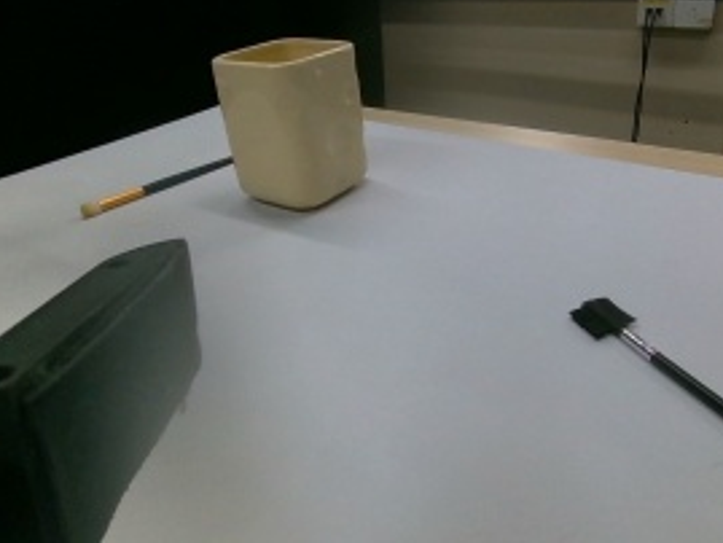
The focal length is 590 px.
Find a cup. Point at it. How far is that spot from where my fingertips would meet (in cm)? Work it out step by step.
Where the fingertips would meet: at (472, 253), depth ≈ 11.2 cm
Cup: at (286, 81), depth ≈ 38.4 cm
Ahead = object depth - fingertip depth = 38.4 - 11.2 = 27.2 cm
Right of the fingertips ≈ -10.1 cm
Down from the fingertips ≈ -9.7 cm
Distance = √(ahead² + right² + down²) = √(27.2² + (-10.1)² + (-9.7)²) = 30.6 cm
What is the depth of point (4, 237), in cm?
43.1
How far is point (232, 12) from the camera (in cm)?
105.7
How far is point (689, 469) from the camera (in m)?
0.210
